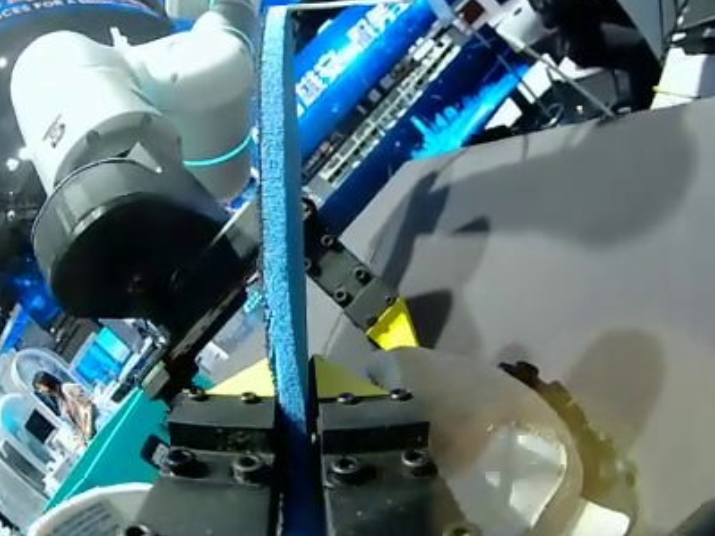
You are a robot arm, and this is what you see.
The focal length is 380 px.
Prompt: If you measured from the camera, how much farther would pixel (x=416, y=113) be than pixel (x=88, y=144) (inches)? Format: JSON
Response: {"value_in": 79.3}

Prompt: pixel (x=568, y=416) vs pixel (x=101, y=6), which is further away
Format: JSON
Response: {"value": "pixel (x=101, y=6)"}

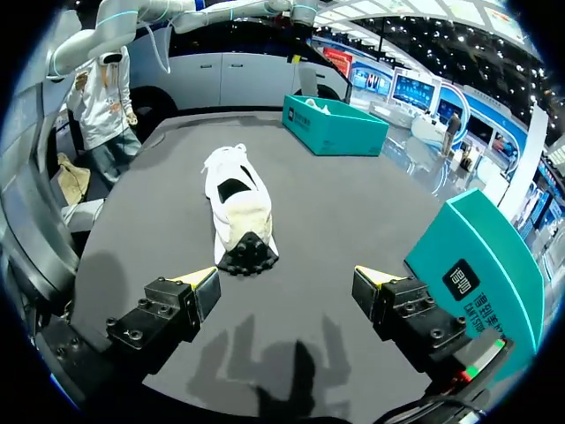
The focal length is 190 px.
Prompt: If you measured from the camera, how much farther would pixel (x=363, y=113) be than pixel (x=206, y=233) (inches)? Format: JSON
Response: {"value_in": 16.0}

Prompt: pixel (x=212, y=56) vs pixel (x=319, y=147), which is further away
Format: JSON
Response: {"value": "pixel (x=212, y=56)"}

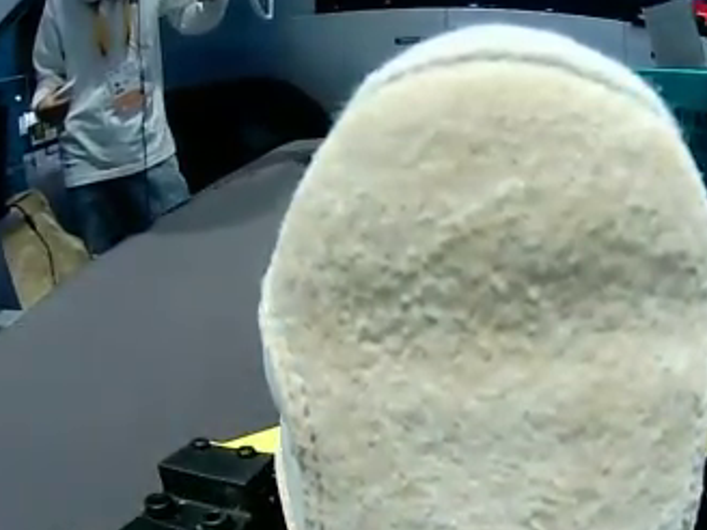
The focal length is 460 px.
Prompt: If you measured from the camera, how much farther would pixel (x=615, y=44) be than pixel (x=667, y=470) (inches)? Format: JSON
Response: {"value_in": 81.0}

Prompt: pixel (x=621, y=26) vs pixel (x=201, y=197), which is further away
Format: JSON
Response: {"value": "pixel (x=621, y=26)"}

